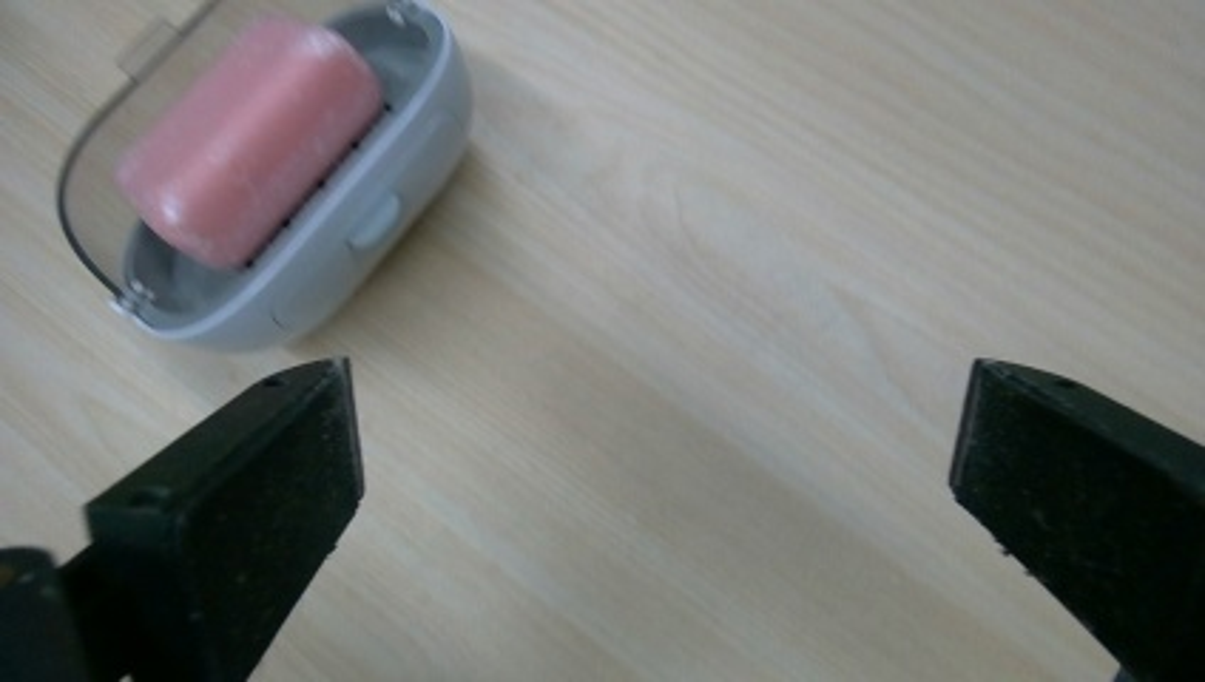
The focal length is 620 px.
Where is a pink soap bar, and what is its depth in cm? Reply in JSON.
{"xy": [223, 166], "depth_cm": 17.0}
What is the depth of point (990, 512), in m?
0.086
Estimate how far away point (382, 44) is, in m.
0.211
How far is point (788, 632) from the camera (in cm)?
20.6
